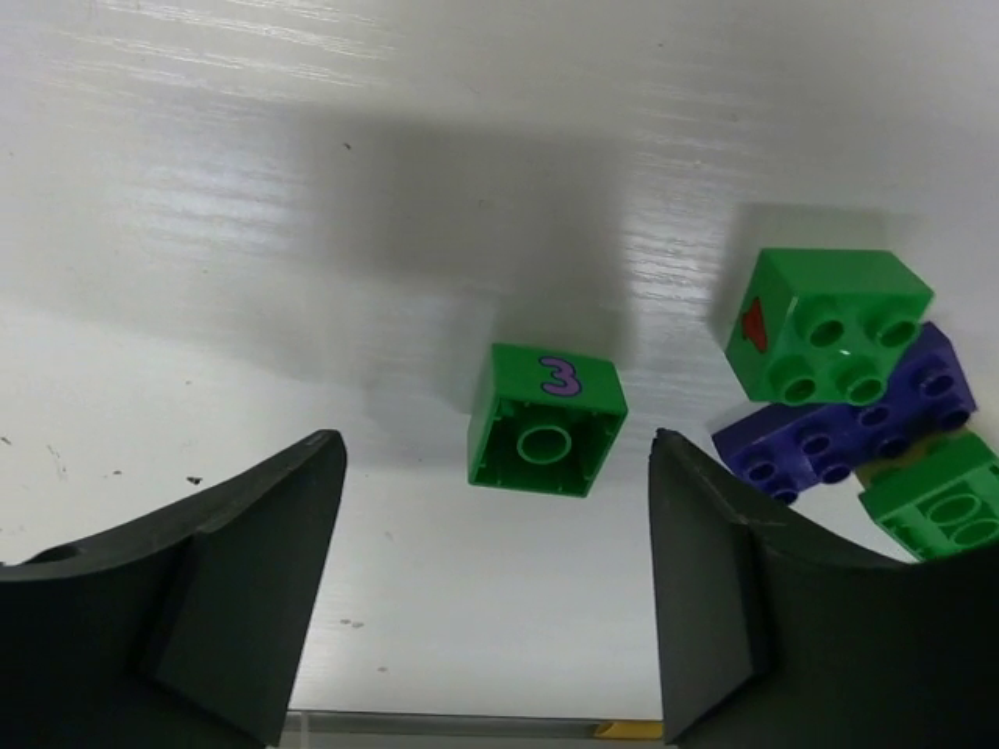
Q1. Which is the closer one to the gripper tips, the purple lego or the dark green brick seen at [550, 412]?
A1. the dark green brick

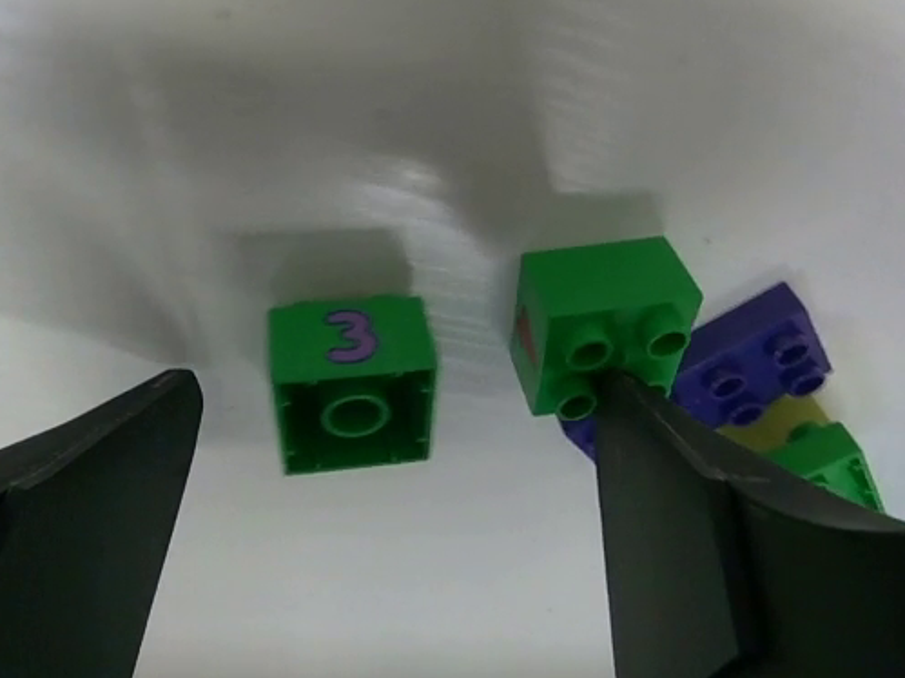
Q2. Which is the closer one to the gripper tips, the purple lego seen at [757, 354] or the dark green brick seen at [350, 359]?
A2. the dark green brick

